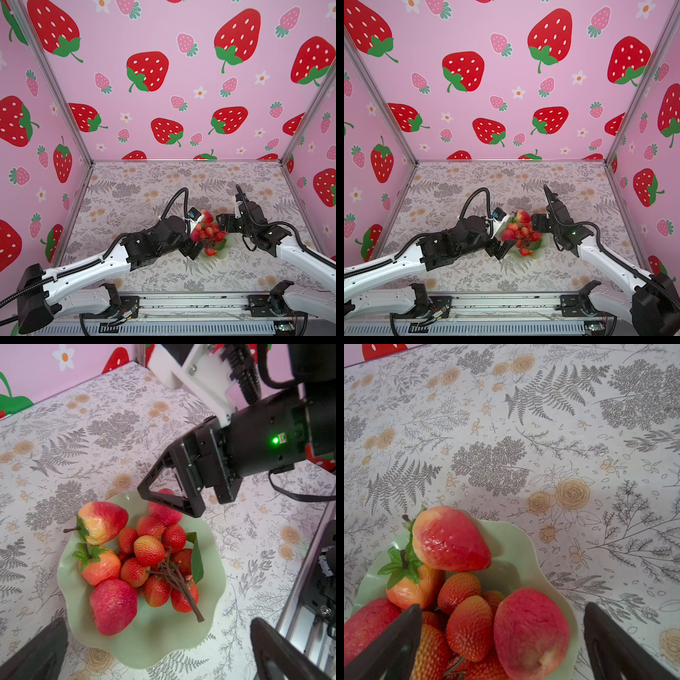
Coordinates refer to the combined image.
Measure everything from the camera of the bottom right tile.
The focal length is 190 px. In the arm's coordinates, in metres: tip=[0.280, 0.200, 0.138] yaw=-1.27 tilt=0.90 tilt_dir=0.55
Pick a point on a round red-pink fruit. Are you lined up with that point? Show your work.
Round red-pink fruit: at (531, 631)
Going straight down, the gripper lands at: (520, 607)
Gap right in the image ≈ 0.007 m
Gap up in the image ≈ -0.014 m
Image right, in the arm's axes = (cos(yaw), sin(yaw)) = (cos(-1.27), sin(-1.27)) = (0.296, -0.955)
Image up, in the arm's axes = (-sin(yaw), cos(yaw)) = (0.955, 0.296)
Move = gap right · image right + gap up · image up = 0.007 · (0.296, -0.955) + (-0.014) · (0.955, 0.296) = (-0.011, -0.011) m
New position = tip + move = (0.280, 0.200) + (-0.011, -0.011) = (0.269, 0.189) m
Length of the move = √((-0.011)² + (-0.011)²) = 0.016 m
Lined up (within 0.02 m)? 0.016 < 0.02, so yes
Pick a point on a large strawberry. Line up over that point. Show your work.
Large strawberry: at (451, 539)
Going straight down, the gripper lands at: (520, 607)
Gap right in the image ≈ -0.053 m
Gap up in the image ≈ 0.048 m
Image right, in the arm's axes = (cos(yaw), sin(yaw)) = (cos(-1.27), sin(-1.27)) = (0.296, -0.955)
Image up, in the arm's axes = (-sin(yaw), cos(yaw)) = (0.955, 0.296)
Move = gap right · image right + gap up · image up = -0.053 · (0.296, -0.955) + 0.048 · (0.955, 0.296) = (0.030, 0.065) m
New position = tip + move = (0.280, 0.200) + (0.030, 0.065) = (0.310, 0.265) m
Length of the move = √(0.030² + 0.065²) = 0.072 m
Lined up before the move (within 0.02 m)? 0.072 ≥ 0.02, so no
